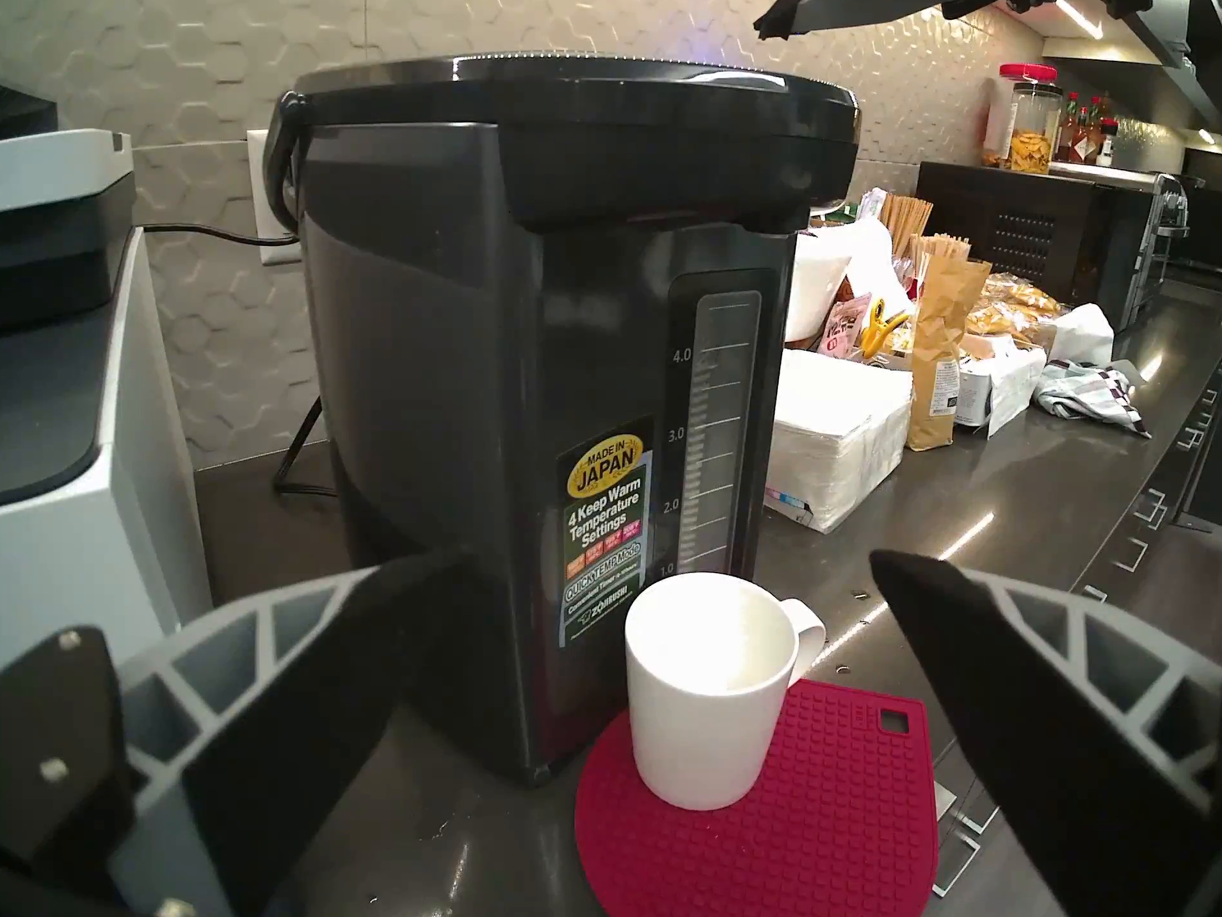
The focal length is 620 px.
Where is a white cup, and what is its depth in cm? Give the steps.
Position in the image: (714, 649)
Edge pixels: (647, 785), (748, 582)
Span in pixels = sqrt((748 - 647)**2 + (785 - 582)**2) = 227 px
Real span ~ 11.1 cm
Distance from the camera = focal length * real span / span in pixels = 620 * 11.1 / 227 = 30.3 cm
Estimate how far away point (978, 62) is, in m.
1.257
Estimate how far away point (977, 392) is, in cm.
71.3
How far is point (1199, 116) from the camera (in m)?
1.864
